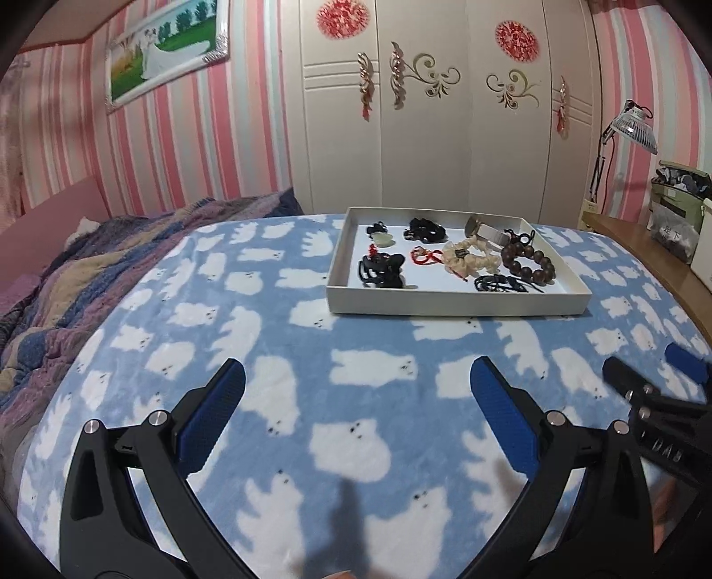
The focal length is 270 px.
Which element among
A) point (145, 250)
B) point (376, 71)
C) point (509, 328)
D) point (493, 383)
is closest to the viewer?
point (493, 383)

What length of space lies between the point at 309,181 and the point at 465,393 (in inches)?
44.17

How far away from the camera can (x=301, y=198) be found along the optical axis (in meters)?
1.185

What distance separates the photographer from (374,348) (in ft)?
0.824

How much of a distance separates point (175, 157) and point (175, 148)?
7.5 centimetres

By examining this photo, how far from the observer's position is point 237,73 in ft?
4.180

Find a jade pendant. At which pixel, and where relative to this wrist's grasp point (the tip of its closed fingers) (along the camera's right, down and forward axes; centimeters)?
[385, 239], offset (4.6, -10.2, 28.1)

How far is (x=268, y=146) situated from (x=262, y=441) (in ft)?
5.916

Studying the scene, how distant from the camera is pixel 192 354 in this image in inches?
9.43

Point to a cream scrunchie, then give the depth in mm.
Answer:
(467,257), 335 mm

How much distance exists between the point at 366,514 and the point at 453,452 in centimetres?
7.5

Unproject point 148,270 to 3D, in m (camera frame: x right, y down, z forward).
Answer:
(-0.780, -0.053, 0.822)

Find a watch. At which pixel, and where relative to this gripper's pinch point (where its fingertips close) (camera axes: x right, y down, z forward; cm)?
(487, 230), offset (20.7, -11.9, 26.0)

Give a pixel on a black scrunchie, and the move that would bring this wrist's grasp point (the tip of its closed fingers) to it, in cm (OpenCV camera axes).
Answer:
(424, 230), offset (10.9, -12.0, 28.7)

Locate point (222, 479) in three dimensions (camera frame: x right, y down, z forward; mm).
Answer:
(-95, 139, 142)

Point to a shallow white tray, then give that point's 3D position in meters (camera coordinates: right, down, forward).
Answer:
(454, 304), at (0.101, 0.021, 0.269)

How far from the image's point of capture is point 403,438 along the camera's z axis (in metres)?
0.176

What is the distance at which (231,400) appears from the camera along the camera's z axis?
0.093 metres

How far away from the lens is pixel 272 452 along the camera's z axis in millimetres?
165

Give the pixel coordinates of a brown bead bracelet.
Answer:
(530, 263)

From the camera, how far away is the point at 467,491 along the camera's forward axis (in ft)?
0.440

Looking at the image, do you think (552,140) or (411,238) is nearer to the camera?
(411,238)
